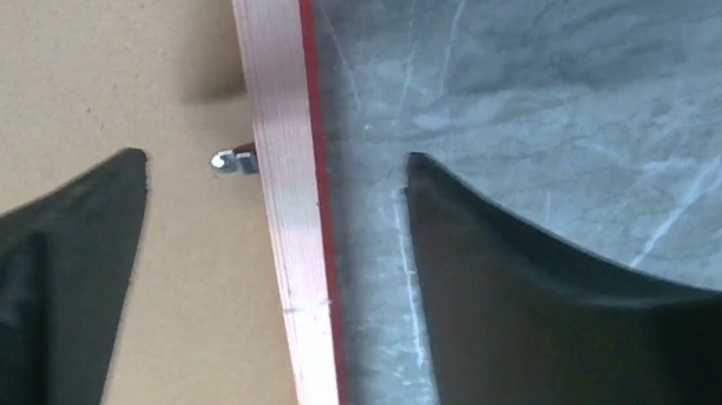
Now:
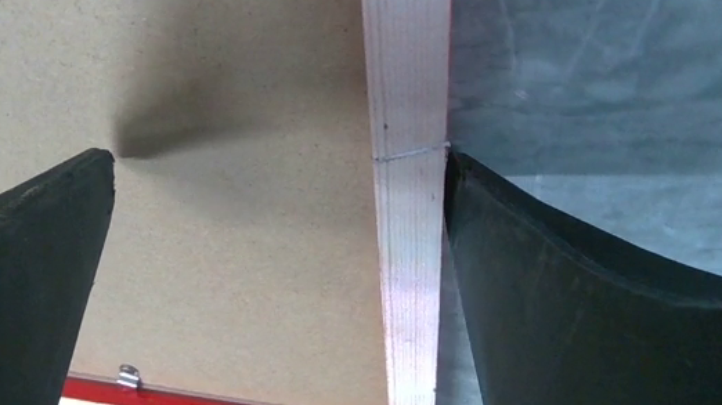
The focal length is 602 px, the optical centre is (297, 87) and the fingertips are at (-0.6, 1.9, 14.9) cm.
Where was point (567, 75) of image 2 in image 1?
[399, 111]
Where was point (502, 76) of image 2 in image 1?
[352, 114]
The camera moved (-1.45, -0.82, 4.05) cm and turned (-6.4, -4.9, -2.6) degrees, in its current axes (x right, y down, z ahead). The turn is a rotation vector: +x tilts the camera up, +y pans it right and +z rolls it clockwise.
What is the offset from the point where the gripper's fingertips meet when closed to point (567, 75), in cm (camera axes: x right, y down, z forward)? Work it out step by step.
In image 1: (399, 111)
Lens distortion: small
Corrected for the turn = (399, 111) rotated by (6.4, 4.9, 2.6) degrees = (453, 49)
Shift in x = 453 - 567 = -114 px
Pixels from centre = 453 - 297 = 156 px
Depth = (focal length * move right - pixels from centre * move ahead) / shift = (602 * (-1.45) - 156 * 4.05) / (-114) = (-872.9 - 631.8) / (-114) = -1504.7 / (-114) = 13.2 cm
Right of the camera = (x - centre x) * depth / focal length = (567 - 297) * 13.2 / 602 = 5.9 cm
Down from the camera = (y - centre y) * depth / focal length = (75 - 87) * 13.2 / 602 = -0.3 cm
From the fingertips = (right, down, depth) - fingertips = (5.9, -0.3, 13.2) - (-0.6, 1.9, 14.9) = (6.5, -2.2, -1.7) cm
Would closing now pinch that exact spot? no
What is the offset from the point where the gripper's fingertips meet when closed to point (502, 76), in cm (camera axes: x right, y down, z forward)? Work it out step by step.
In image 1: (352, 114)
Lens distortion: small
Corrected for the turn = (352, 114) rotated by (6.4, 4.9, 2.6) degrees = (405, 50)
Shift in x = 405 - 502 = -97 px
Pixels from centre = 405 - 297 = 108 px
Depth = (focal length * move right - pixels from centre * move ahead) / shift = (602 * (-1.45) - 108 * 4.05) / (-97) = (-872.9 - 437.4) / (-97) = -1310.3 / (-97) = 13.5 cm
Right of the camera = (x - centre x) * depth / focal length = (502 - 297) * 13.5 / 602 = 4.6 cm
Down from the camera = (y - centre y) * depth / focal length = (76 - 87) * 13.5 / 602 = -0.2 cm
From the fingertips = (right, down, depth) - fingertips = (4.6, -0.2, 13.5) - (-0.6, 1.9, 14.9) = (5.2, -2.1, -1.4) cm
Would closing now pinch that exact spot? no
